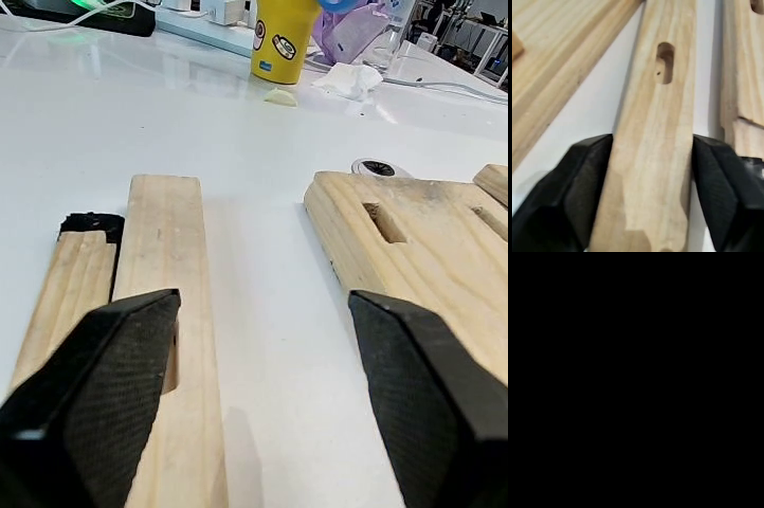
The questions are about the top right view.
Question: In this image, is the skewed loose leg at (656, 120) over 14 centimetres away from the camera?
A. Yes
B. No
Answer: B. No

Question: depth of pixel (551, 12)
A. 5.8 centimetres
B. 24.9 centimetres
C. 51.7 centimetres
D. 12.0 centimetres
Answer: D. 12.0 centimetres

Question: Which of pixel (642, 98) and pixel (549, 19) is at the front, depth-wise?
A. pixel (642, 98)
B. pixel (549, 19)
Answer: A. pixel (642, 98)

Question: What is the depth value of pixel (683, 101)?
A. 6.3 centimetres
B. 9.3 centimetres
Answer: B. 9.3 centimetres

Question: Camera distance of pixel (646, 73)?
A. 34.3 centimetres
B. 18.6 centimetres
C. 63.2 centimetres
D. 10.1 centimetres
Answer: D. 10.1 centimetres

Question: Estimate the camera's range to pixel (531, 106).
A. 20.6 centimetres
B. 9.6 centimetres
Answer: B. 9.6 centimetres

